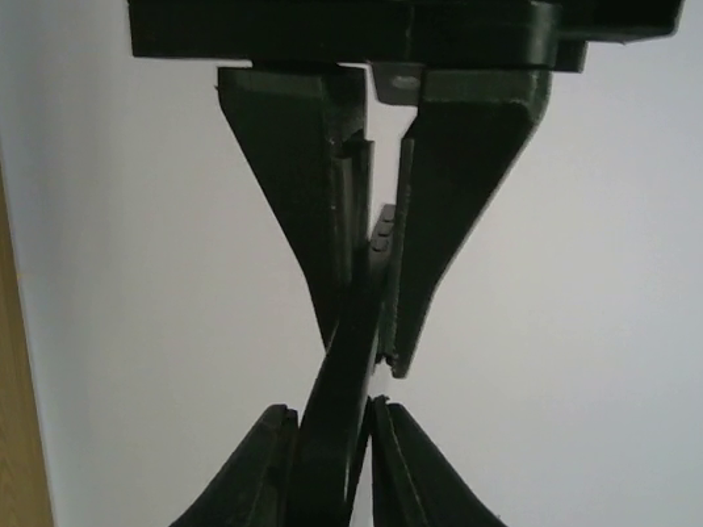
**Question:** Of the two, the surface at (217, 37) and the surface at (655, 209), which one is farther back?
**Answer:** The surface at (655, 209).

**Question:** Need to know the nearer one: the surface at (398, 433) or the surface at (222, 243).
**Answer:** The surface at (398, 433).

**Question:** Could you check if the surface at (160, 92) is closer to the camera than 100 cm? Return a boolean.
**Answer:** True

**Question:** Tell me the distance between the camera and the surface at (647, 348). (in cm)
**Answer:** 54.2 cm.

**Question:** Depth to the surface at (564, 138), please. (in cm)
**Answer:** 50.6 cm.

